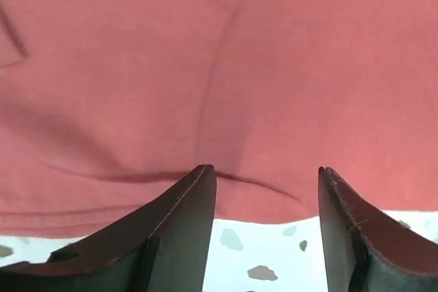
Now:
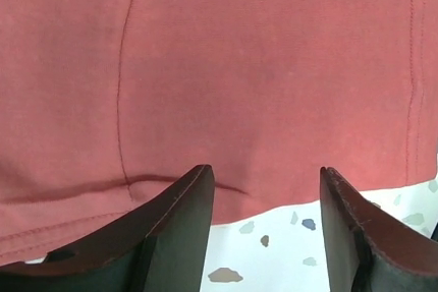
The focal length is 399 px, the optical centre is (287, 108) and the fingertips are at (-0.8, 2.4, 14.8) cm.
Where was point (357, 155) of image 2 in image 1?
[397, 176]
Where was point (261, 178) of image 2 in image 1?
[310, 187]
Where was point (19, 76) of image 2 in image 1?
[127, 73]
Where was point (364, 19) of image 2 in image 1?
[421, 57]
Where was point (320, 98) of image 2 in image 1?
[373, 121]
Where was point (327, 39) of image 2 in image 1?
[387, 70]
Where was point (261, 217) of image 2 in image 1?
[304, 222]
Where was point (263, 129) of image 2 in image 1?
[320, 143]
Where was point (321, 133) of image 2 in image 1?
[369, 153]
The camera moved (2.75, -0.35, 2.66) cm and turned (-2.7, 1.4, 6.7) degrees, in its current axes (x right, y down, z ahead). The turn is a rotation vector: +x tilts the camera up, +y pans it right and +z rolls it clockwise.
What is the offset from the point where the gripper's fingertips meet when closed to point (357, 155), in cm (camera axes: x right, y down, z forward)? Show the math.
Match in image 1: (397, 176)
Lens distortion: small
With the camera's turn undone = (397, 176) rotated by (2.7, -1.4, -6.7) degrees = (392, 144)
Parallax in x = 392 − 357 = 35 px
Pixels from centre = 392 − 287 = 105 px
Depth = (focal length × move right − pixels from centre × move ahead) ÷ parallax = (399 × 2.75 − 105 × 2.66) ÷ 35 = (1097.25 − 279.3) ÷ 35 = 817.95 ÷ 35 = 23.4 cm
Right of the camera = (x − centre x) × depth ÷ focal length = (357 − 287) × 23.4 ÷ 399 = 4.1 cm
Down from the camera = (y − centre y) × depth ÷ focal length = (155 − 108) × 23.4 ÷ 399 = 2.8 cm
Offset = (right, down, depth) − fingertips = (4.1, 2.8, 23.4) − (-0.8, 2.4, 14.8) = (4.9, 0.4, 8.6) cm
Between the fingers? no
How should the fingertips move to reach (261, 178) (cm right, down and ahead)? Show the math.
Match in image 1: (310, 187)
Lens distortion: small
With the camera's turn undone = (310, 187) rotated by (2.7, -1.4, -6.7) degrees = (308, 165)
Parallax in x = 308 − 261 = 47 px
Pixels from centre = 308 − 287 = 21 px
Depth = (focal length × move right − pixels from centre × move ahead) ÷ parallax = (399 × 2.75 − 21 × 2.66) ÷ 47 = (1097.25 − 55.86) ÷ 47 = 1041.39 ÷ 47 = 22.2 cm
Right of the camera = (x − centre x) × depth ÷ focal length = (261 − 287) × 22.2 ÷ 399 = -1.4 cm
Down from the camera = (y − centre y) × depth ÷ focal length = (178 − 108) × 22.2 ÷ 399 = 3.9 cm
Offset = (right, down, depth) − fingertips = (-1.4, 3.9, 22.2) − (-0.8, 2.4, 14.8) = (-0.6, 1.5, 7.4) cm
Between the fingers? no
